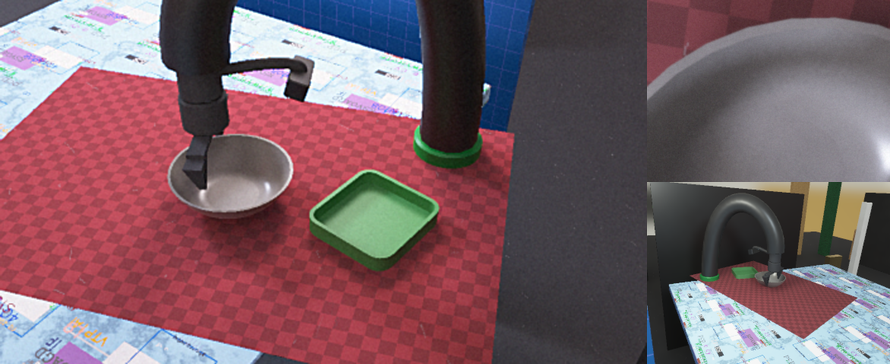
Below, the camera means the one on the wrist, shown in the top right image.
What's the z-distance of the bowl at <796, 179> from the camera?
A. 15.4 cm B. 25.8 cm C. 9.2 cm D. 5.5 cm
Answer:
A. 15.4 cm
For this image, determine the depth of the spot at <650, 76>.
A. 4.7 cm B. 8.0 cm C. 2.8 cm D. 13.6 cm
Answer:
D. 13.6 cm
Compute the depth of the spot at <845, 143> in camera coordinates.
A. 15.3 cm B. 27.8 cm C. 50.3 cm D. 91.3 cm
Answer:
A. 15.3 cm
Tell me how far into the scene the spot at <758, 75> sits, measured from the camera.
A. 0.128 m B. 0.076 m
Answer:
A. 0.128 m
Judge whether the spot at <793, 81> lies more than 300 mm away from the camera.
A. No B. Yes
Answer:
A. No
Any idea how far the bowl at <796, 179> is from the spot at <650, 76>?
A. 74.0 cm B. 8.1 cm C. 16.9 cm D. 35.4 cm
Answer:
B. 8.1 cm
